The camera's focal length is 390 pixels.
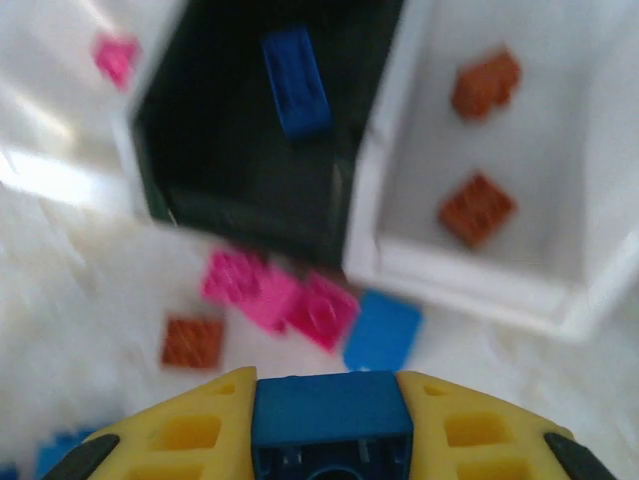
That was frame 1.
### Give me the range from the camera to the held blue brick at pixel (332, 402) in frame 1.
7.8 cm

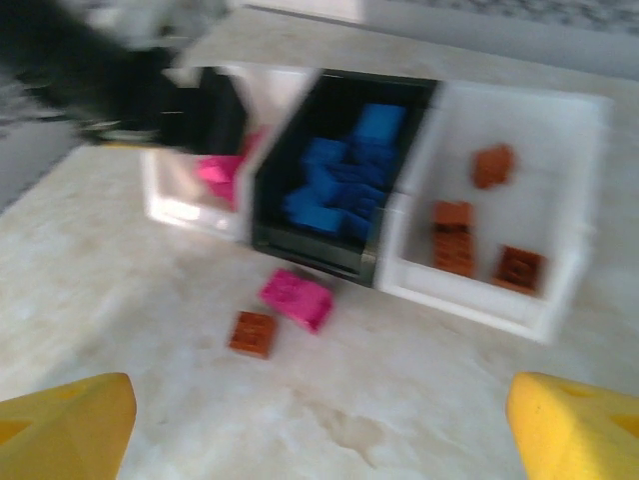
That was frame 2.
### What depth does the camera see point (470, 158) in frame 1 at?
24.4 cm

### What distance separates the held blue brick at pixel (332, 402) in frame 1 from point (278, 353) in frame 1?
16.4 cm

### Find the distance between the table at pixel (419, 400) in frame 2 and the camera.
28.1 cm

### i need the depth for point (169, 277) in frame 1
25.9 cm

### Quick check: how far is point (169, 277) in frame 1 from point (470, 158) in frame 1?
20.7 cm

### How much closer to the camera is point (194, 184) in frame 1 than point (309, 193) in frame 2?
9.8 cm

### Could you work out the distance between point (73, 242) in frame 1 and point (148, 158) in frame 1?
11.9 cm

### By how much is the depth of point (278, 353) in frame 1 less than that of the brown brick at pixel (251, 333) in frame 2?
7.8 cm

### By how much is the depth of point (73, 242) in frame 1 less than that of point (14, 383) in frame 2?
8.3 cm

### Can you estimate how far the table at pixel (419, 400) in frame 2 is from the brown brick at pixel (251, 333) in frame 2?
13.7 cm

